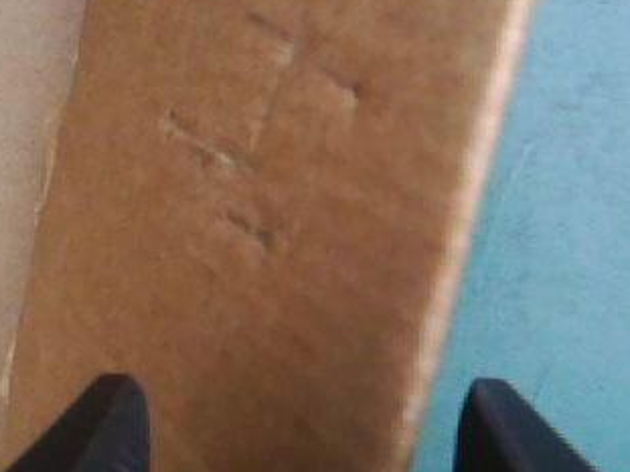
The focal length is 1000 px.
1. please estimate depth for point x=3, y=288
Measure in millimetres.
206 mm.
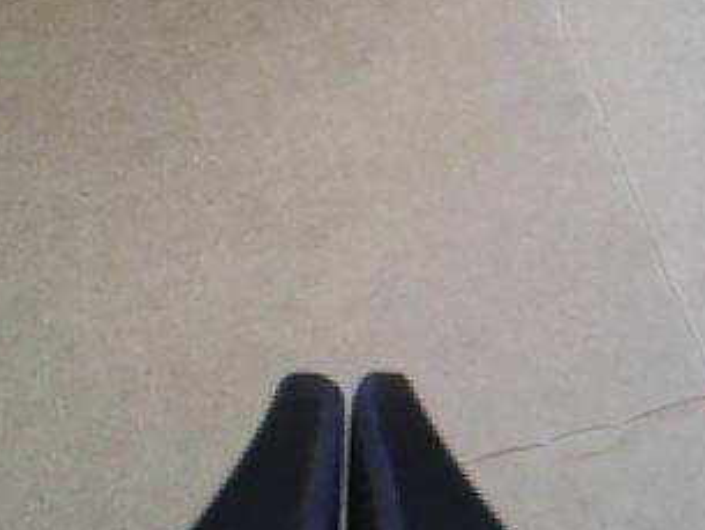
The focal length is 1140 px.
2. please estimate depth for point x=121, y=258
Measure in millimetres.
290 mm.
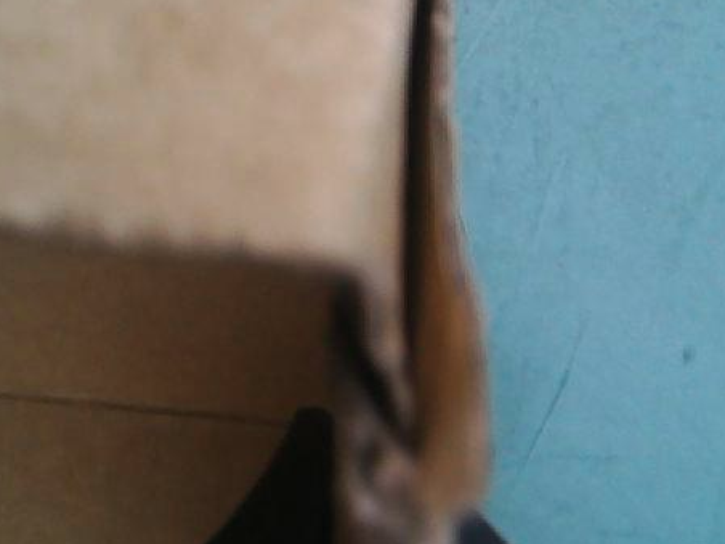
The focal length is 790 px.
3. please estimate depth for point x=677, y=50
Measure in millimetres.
235 mm.
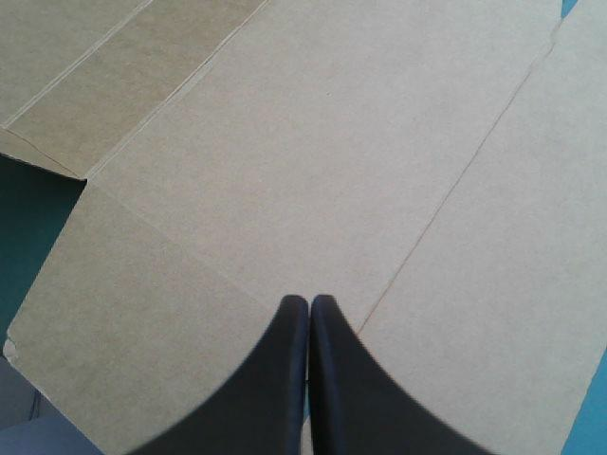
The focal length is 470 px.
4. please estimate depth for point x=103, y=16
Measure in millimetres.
359 mm.
